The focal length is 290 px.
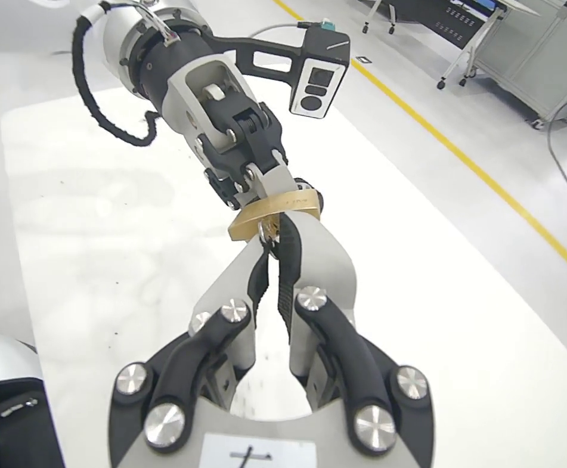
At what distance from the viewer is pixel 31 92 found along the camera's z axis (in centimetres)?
156.8

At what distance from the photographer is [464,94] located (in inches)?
100.98

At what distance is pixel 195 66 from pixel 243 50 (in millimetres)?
77

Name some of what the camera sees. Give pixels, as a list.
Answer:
- padlock (282, 207)
- small metal key (268, 230)

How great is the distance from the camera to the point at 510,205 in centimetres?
181.2

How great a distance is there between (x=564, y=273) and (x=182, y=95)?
2174 mm

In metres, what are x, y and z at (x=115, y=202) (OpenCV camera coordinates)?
(-0.241, -0.047, 0.391)

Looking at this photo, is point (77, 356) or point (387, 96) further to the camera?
point (387, 96)

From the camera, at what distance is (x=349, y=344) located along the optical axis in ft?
0.250

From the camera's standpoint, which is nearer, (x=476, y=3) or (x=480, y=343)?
(x=480, y=343)

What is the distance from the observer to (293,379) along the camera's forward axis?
31.2 centimetres

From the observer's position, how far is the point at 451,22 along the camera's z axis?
2481mm

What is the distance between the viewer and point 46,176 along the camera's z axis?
1.284ft

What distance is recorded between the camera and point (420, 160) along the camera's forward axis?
1880mm

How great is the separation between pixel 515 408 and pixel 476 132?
8.071ft

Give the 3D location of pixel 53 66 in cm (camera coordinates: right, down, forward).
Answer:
(-157.7, -116.1, 173.4)

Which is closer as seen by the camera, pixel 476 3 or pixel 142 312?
pixel 142 312

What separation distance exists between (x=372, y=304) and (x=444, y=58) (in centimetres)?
359.3
